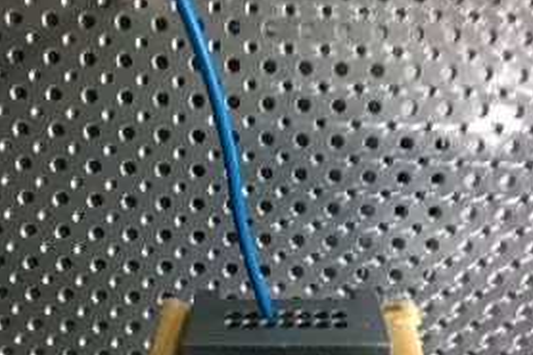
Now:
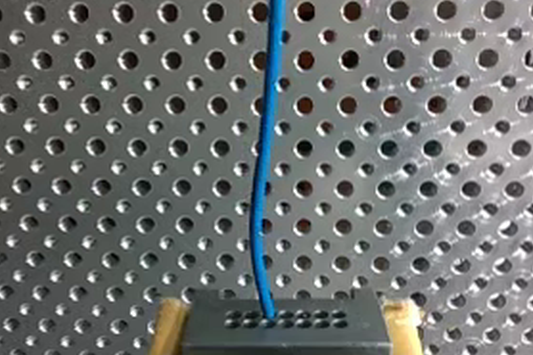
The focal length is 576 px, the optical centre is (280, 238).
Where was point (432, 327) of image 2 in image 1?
out of view
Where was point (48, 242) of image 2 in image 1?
out of view
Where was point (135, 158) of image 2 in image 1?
out of view
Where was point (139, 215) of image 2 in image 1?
out of view
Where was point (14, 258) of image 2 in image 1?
out of view
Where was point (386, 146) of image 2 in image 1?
out of view
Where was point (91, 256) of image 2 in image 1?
out of view
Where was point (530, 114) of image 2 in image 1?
hidden
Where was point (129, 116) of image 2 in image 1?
[32, 332]
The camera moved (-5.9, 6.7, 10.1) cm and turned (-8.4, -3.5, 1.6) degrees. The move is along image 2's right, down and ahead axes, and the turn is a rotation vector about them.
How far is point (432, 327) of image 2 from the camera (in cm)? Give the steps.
Same point in image 1: out of view, so can't triangulate
Depth ≈ 30.7 cm
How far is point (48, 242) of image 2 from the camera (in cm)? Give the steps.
Same point in image 1: out of view, so can't triangulate
Depth ≈ 30.2 cm
